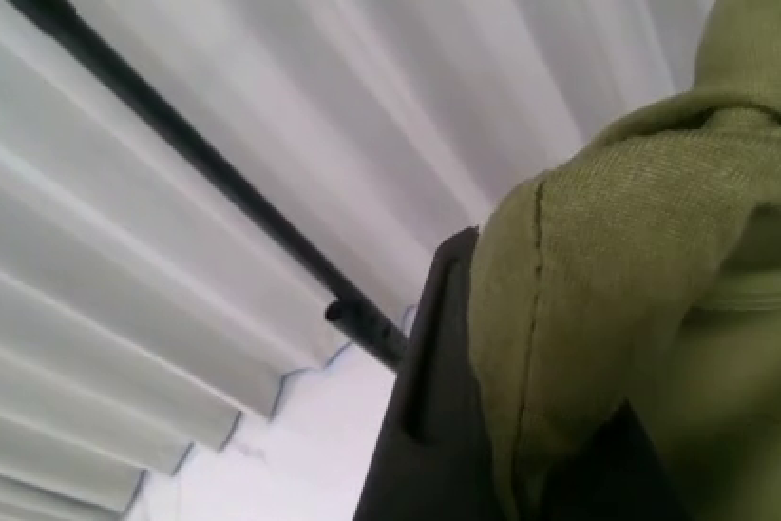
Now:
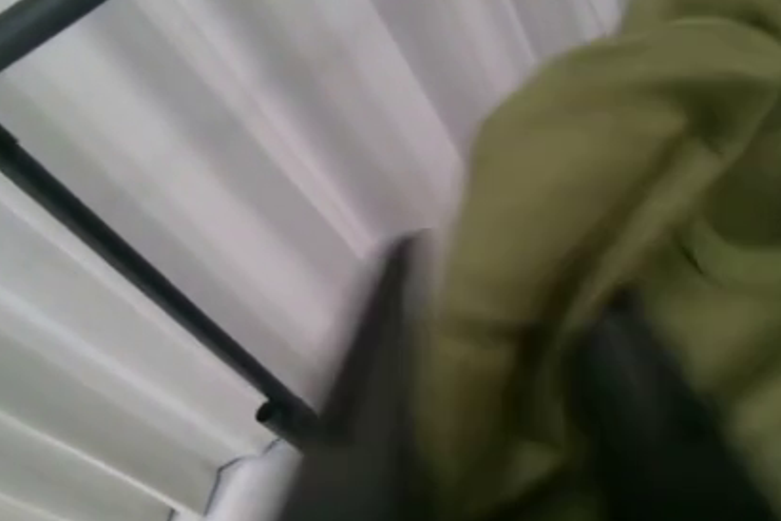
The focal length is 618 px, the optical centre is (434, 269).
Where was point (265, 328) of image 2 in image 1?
[327, 236]
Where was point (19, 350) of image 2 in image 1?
[92, 250]
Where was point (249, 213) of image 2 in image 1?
[313, 117]
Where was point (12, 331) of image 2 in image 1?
[84, 231]
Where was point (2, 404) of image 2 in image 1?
[78, 301]
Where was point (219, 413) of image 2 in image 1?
[282, 326]
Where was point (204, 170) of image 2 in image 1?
[267, 69]
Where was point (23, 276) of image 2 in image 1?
[92, 177]
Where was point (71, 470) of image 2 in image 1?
[144, 367]
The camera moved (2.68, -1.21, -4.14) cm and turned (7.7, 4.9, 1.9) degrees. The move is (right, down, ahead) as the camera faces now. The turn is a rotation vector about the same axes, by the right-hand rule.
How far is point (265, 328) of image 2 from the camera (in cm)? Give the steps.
Match in image 1: (327, 236)
Lens distortion: small
With the camera's turn undone = (327, 236) rotated by (-7.7, -4.9, -1.9) degrees = (272, 324)
Shift in x = 272 - 265 = 7 px, too small to triangulate
Depth ≈ 132.6 cm
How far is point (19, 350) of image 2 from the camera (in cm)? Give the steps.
Match in image 1: (92, 250)
Lens distortion: small
With the camera's turn undone = (92, 250) rotated by (-7.7, -4.9, -1.9) degrees = (18, 348)
Shift in y = 348 - 350 = -2 px, too small to triangulate
Depth ≈ 114.2 cm
